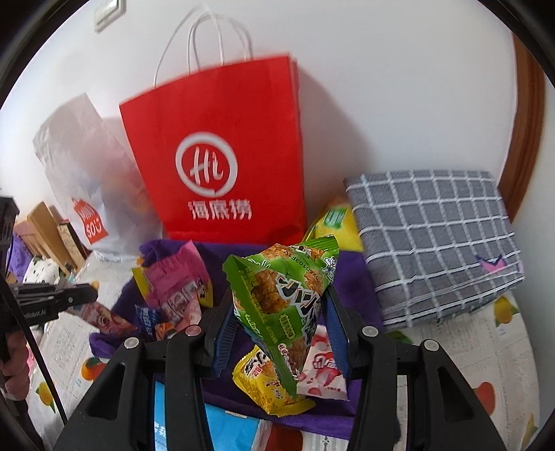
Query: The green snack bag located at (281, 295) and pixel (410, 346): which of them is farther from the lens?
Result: the green snack bag located at (281, 295)
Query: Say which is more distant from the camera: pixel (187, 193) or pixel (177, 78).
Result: pixel (187, 193)
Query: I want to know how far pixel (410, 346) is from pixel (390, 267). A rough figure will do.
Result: 7 inches
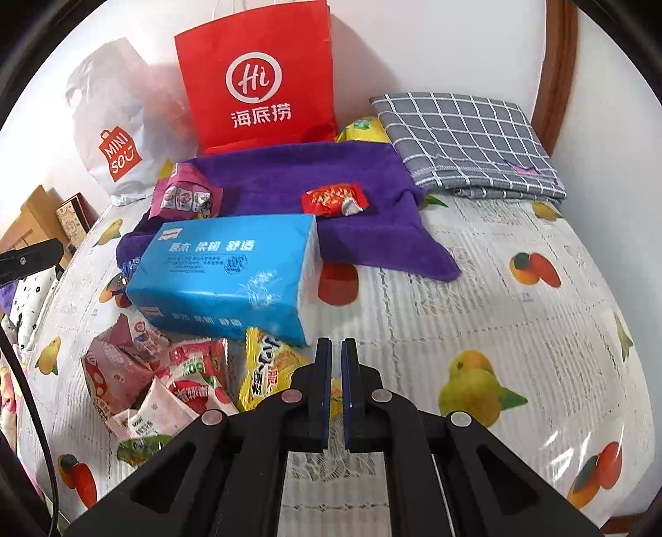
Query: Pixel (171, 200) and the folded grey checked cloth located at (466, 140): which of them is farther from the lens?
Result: the folded grey checked cloth located at (466, 140)
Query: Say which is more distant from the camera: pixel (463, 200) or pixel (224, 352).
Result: pixel (463, 200)
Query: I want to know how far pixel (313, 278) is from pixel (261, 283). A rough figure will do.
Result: 2 inches
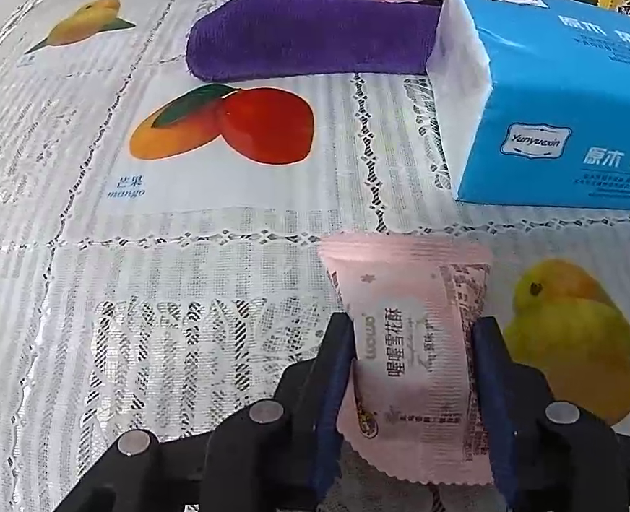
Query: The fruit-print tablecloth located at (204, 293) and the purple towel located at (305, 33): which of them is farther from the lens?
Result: the purple towel
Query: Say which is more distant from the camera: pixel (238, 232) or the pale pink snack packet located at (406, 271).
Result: pixel (238, 232)
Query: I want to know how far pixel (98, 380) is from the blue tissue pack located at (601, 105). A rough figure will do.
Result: 7 inches
